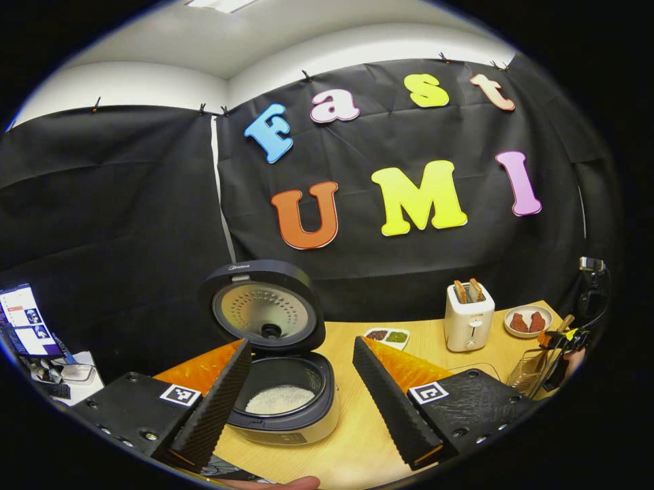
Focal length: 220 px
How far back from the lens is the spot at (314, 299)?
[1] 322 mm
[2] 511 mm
1
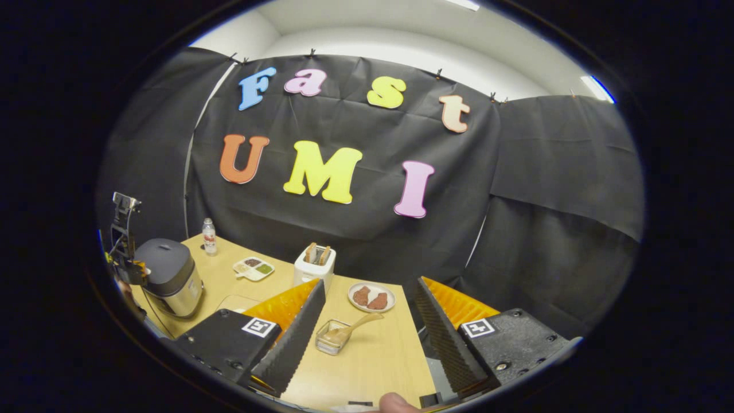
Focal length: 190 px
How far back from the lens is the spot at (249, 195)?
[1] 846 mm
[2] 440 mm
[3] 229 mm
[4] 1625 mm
1
